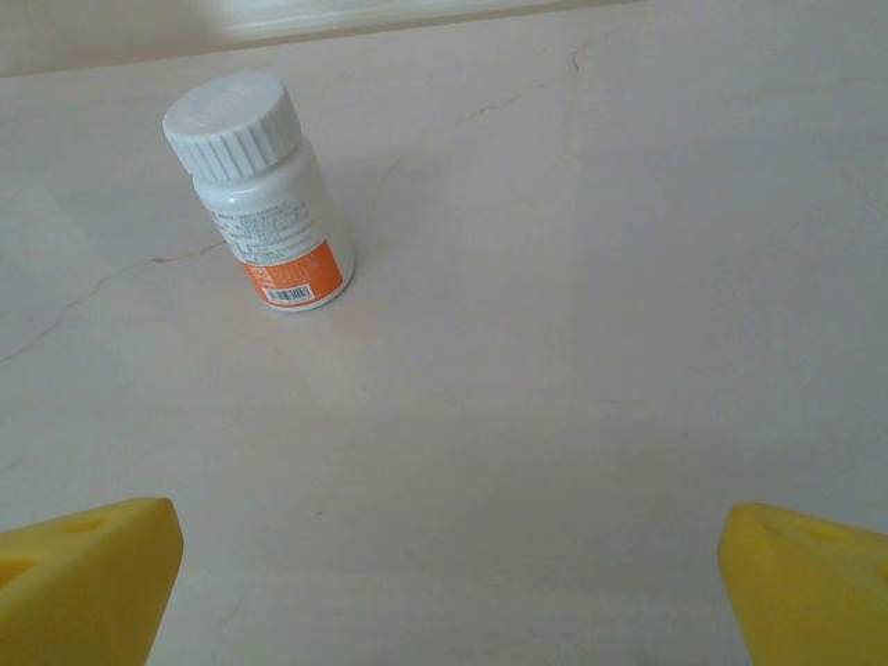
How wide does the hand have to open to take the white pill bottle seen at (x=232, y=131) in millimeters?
41 millimetres
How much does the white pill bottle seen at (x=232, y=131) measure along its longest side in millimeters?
88 millimetres
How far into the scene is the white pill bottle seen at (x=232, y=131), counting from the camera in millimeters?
164 millimetres
